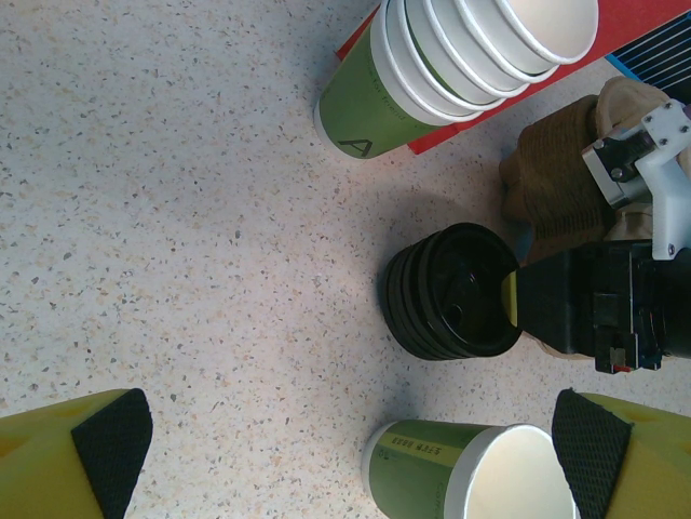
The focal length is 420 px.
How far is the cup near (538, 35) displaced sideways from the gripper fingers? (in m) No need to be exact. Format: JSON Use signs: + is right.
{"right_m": 0.08}
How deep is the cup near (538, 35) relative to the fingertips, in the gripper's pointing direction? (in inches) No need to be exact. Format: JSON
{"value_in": 5}
